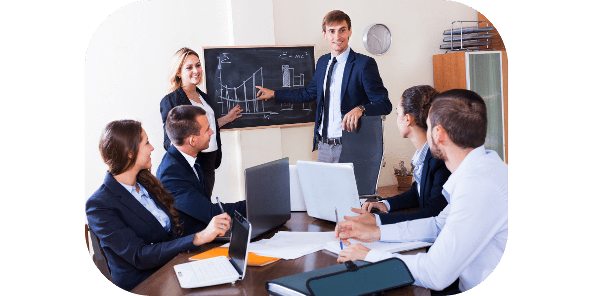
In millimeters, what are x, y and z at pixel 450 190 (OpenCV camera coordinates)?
(546, 152, 1549)

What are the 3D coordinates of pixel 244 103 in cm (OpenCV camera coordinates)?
(-36, -31, 305)

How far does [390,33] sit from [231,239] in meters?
2.14

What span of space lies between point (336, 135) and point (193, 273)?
1667 millimetres

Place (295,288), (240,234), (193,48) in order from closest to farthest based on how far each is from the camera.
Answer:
1. (295,288)
2. (240,234)
3. (193,48)

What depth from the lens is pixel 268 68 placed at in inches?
123

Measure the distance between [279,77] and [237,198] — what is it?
0.94 meters

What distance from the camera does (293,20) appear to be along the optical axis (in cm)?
303

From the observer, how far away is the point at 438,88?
324 cm

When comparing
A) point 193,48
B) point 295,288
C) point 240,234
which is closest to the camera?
point 295,288

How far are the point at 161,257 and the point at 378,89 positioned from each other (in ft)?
6.13

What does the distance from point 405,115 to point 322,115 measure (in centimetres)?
95

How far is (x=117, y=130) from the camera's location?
1.76m

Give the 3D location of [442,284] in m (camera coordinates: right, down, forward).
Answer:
(0.44, 0.41, 1.31)

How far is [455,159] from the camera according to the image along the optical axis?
1.54 meters

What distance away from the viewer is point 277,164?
196cm

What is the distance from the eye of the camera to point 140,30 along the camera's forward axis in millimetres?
2549

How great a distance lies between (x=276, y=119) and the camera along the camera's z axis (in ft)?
10.2

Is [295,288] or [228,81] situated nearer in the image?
[295,288]

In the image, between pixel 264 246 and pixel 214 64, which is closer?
pixel 264 246

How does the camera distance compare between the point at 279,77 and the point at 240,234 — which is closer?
the point at 240,234

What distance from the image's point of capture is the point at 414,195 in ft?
7.36

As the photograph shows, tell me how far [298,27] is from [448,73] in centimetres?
115
